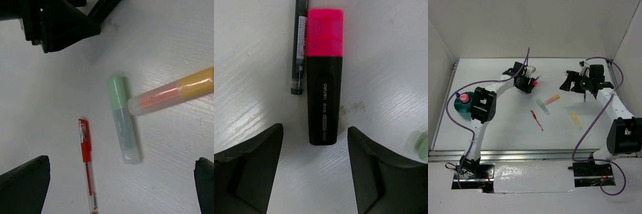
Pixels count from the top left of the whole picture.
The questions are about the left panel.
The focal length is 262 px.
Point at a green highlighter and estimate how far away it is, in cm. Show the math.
Location: (124, 121)
Edge pixels: (115, 75), (132, 163)
Apparent span = sqrt((132 - 115)^2 + (163 - 75)^2) = 90 px
Actual span: about 11.8 cm
Distance = focal length * actual span / apparent span = 262 * 11.8 / 90 = 34.4 cm
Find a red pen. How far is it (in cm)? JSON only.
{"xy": [87, 164], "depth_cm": 39.1}
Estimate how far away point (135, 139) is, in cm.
34.5
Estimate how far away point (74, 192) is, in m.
0.410
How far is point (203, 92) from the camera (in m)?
0.286
